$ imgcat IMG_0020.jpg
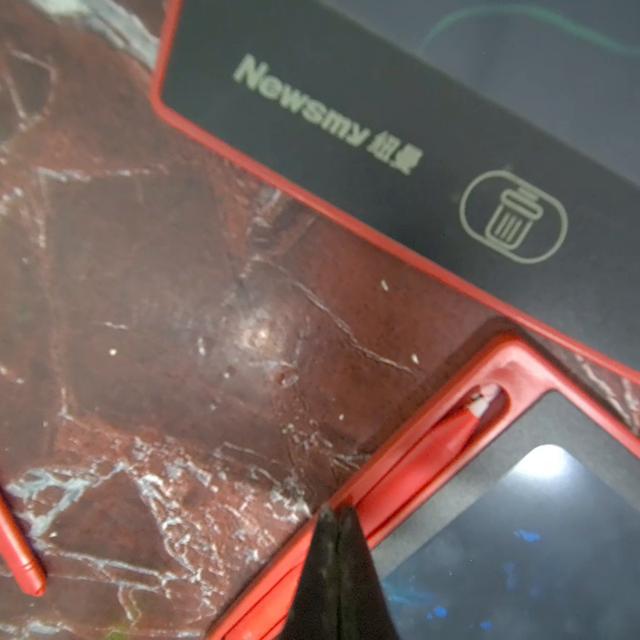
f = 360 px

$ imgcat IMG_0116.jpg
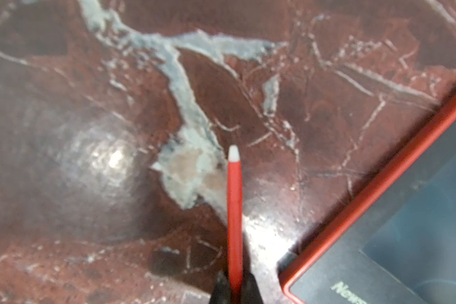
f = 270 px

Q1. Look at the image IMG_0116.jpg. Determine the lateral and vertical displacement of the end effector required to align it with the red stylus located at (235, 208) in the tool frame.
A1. Roughly 0.0 inches to the right and 1.3 inches up.

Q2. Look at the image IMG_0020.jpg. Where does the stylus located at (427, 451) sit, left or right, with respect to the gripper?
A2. I'd say right.

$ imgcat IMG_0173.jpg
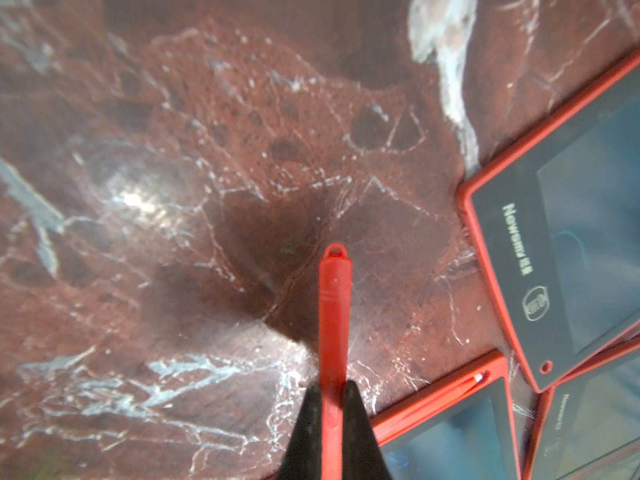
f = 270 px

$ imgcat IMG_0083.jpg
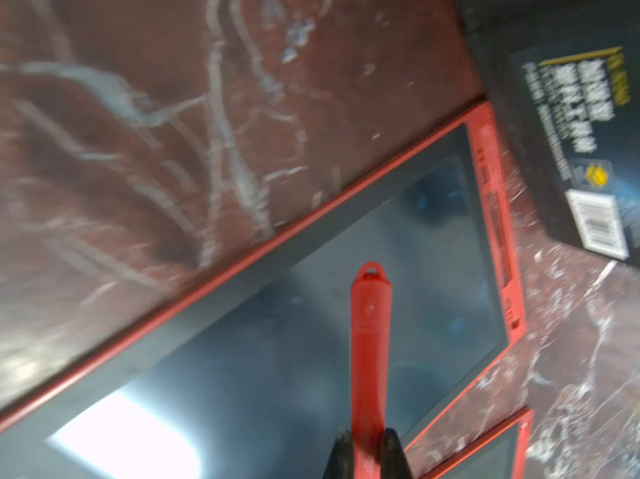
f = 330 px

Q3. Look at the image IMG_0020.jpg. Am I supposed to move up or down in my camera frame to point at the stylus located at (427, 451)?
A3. That's a move up.

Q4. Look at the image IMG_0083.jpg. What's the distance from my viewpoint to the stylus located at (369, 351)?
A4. Close to 3.1 inches.

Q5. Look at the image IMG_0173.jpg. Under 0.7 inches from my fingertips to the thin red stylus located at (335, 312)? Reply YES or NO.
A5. NO

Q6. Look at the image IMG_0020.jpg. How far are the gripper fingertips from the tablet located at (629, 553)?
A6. approx 2.9 inches

